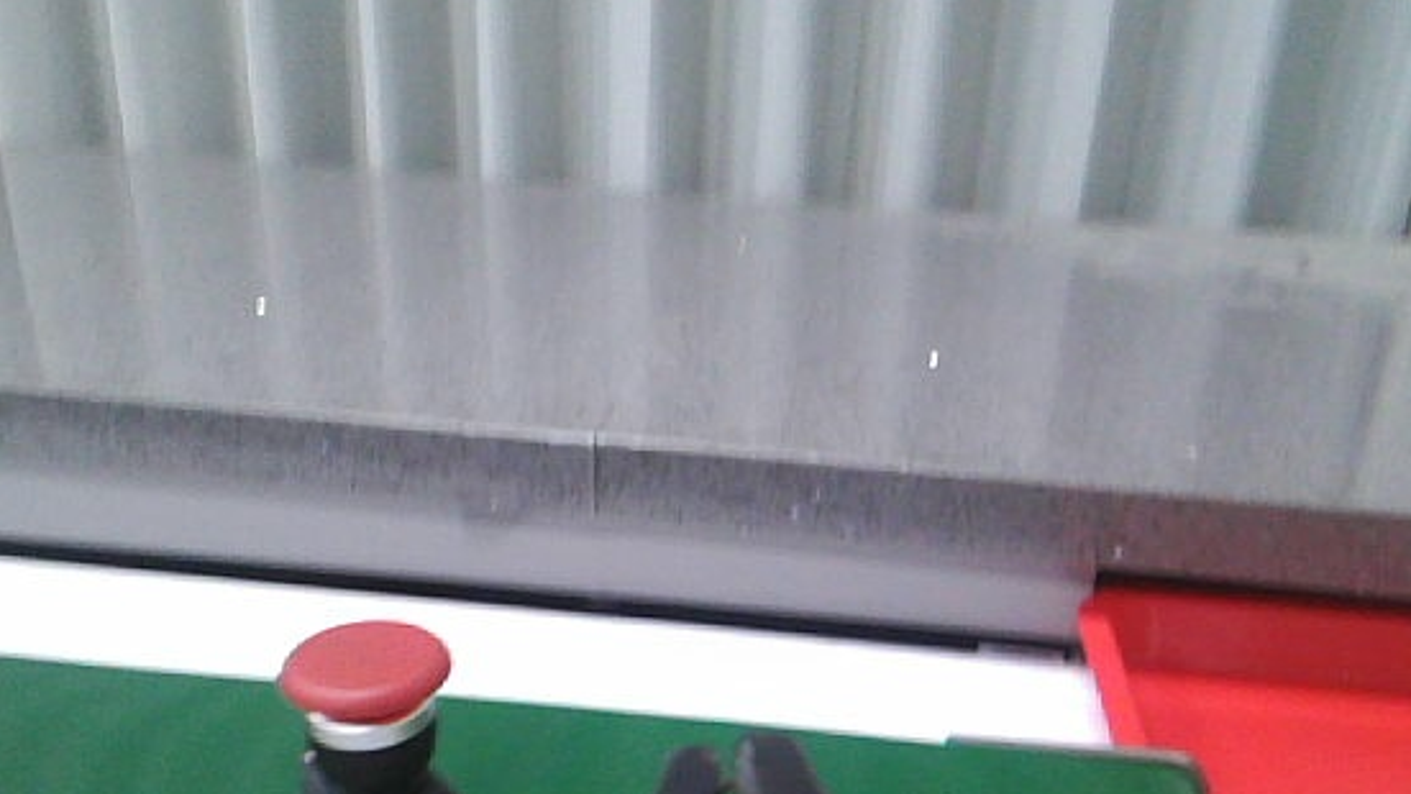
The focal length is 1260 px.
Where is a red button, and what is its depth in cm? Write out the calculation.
Location: (357, 672)
Opposite edges: (282, 671), (449, 671)
Size in the image = 449 - 282 = 167 px
True size ~ 3.5 cm
Depth = focal length * true size / size in the image = 1260 * 3.5 / 167 = 26.4 cm
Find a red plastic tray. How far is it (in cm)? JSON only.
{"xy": [1368, 744], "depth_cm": 51.6}
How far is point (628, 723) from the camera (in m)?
0.39
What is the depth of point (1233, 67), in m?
0.95
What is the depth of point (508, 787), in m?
0.36
